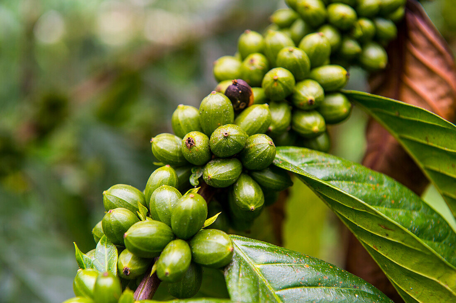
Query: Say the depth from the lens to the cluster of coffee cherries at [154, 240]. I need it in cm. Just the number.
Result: 13.4
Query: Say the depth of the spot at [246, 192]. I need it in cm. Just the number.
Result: 15.1
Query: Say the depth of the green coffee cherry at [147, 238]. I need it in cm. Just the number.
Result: 13.3
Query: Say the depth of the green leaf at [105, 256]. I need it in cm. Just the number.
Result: 14.1
